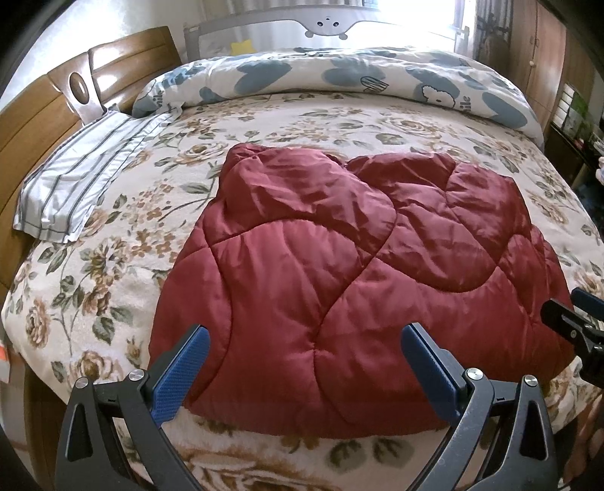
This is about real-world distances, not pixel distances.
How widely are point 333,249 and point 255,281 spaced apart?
6.6cm

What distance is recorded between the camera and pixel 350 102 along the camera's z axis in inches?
25.18

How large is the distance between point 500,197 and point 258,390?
1.070ft

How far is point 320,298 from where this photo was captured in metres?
0.165

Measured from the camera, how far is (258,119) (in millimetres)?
585

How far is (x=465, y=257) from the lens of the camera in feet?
0.551

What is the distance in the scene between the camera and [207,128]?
58.7 centimetres

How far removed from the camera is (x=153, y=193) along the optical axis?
42.2 centimetres

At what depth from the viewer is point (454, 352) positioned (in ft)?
0.424

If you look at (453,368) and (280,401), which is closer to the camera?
(453,368)

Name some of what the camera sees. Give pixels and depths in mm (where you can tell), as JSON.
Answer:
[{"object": "floral bedspread", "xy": [113, 287], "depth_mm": 284}, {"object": "wooden headboard", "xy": [34, 113]}]

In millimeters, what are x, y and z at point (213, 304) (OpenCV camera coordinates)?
(-70, 35, 165)

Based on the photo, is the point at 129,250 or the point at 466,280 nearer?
the point at 466,280

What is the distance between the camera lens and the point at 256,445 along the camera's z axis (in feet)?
0.548

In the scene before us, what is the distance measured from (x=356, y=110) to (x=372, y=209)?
56.4cm

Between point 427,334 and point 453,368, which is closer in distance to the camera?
point 453,368

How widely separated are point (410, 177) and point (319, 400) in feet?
0.785

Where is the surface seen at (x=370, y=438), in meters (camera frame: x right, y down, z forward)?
(0.061, 0.172, 0.167)
